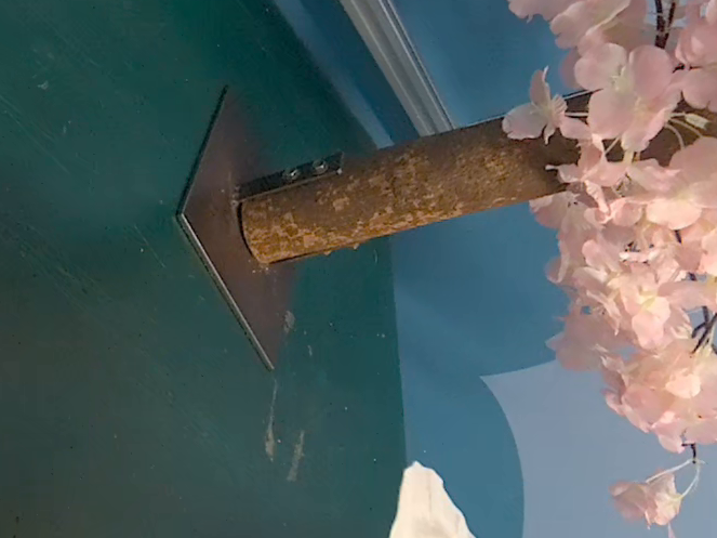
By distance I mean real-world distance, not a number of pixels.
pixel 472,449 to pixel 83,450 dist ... 53 cm
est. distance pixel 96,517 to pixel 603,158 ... 30 cm
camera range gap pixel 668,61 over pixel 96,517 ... 7 cm
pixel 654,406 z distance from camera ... 56 cm
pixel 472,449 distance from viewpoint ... 79 cm
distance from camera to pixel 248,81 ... 55 cm
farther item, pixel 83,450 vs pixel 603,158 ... pixel 603,158
